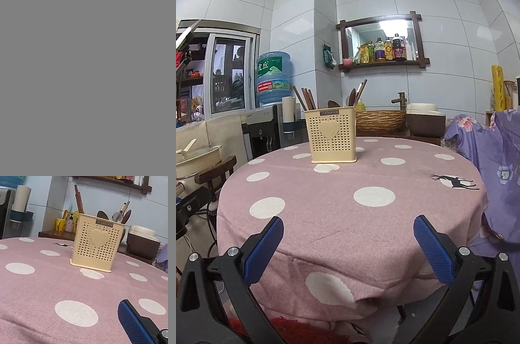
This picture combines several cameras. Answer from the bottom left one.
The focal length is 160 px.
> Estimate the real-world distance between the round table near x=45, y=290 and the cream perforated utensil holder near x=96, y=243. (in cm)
That's roughly 23.1 cm.
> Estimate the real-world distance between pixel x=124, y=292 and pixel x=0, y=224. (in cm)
That's roughly 81.3 cm.
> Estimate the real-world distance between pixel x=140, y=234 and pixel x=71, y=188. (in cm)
That's roughly 82.9 cm.
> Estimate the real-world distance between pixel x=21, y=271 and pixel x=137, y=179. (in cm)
That's roughly 130.0 cm.
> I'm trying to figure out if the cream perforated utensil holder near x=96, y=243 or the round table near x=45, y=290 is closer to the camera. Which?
Looks like the round table.
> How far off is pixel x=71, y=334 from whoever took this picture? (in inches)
The camera is 7.3 in from pixel x=71, y=334.
